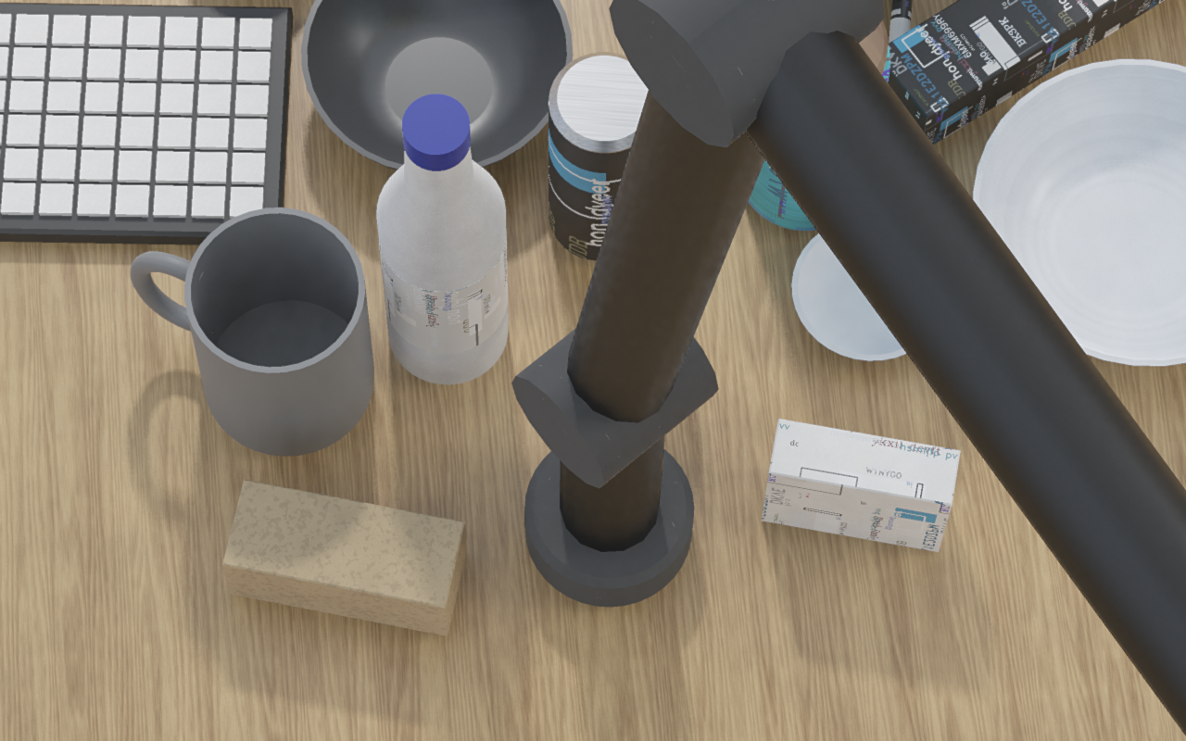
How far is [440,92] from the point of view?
1.927 metres

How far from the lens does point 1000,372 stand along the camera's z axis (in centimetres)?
122.7

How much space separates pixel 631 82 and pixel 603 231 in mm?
100

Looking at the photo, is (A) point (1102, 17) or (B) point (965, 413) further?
(A) point (1102, 17)

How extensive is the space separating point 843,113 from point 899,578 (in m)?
0.634

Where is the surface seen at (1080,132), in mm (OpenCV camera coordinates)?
(246, -120, 1908)

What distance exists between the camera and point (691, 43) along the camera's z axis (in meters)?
1.217

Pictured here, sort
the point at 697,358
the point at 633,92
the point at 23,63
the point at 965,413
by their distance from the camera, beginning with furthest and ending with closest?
the point at 23,63 > the point at 633,92 > the point at 697,358 > the point at 965,413

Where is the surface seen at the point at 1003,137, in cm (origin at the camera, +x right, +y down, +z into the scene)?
(20.4, -11.6, 187.9)

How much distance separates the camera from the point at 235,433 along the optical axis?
72.73 inches

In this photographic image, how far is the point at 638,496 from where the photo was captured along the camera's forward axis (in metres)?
1.741

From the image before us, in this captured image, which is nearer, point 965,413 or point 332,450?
point 965,413

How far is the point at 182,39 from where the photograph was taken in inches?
75.67

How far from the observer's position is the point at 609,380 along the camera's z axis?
158.7cm

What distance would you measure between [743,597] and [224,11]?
0.406 m

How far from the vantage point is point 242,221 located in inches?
70.31

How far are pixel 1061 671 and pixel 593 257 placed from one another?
0.310 m
